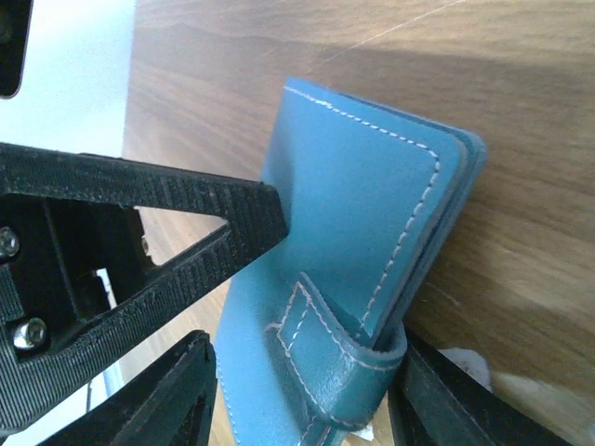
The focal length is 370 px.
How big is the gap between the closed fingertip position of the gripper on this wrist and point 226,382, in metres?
0.04

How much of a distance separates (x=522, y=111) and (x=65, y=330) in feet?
0.38

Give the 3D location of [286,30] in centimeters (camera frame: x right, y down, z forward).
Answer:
(-0.5, -7.7, 14.3)

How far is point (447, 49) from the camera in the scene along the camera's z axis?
0.286 feet

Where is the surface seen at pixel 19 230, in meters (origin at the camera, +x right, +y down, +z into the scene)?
(-0.064, 0.001, 0.082)

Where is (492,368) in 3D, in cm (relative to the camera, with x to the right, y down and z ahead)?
(4.2, 3.1, 7.8)

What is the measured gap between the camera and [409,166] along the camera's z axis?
66 millimetres

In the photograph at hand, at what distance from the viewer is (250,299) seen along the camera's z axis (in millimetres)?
114

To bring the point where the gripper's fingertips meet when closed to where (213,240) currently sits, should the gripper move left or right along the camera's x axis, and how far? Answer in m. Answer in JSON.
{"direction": "left", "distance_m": 0.022}

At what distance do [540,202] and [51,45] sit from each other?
471 millimetres

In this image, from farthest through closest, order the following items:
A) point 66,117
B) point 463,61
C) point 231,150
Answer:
point 66,117 > point 231,150 > point 463,61

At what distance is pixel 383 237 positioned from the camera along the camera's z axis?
69mm

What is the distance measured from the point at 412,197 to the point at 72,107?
1.507ft

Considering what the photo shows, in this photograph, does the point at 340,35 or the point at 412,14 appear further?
the point at 340,35

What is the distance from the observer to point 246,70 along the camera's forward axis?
0.17m

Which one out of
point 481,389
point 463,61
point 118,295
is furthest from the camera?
point 118,295

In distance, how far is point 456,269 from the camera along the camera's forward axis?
0.09m

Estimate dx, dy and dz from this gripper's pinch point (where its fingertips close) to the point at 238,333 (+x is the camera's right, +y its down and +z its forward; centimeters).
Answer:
(-2.0, 0.3, 2.4)

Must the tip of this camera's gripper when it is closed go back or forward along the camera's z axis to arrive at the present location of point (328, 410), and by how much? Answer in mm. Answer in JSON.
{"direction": "back", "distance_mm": 21}

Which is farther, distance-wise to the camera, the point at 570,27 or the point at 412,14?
the point at 412,14

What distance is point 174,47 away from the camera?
25.8 cm

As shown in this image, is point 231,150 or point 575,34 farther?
point 231,150

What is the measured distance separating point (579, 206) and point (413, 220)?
0.103ft

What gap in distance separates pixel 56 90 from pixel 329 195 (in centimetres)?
43.7

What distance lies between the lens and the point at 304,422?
8.3cm

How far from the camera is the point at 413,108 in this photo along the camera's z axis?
0.312ft
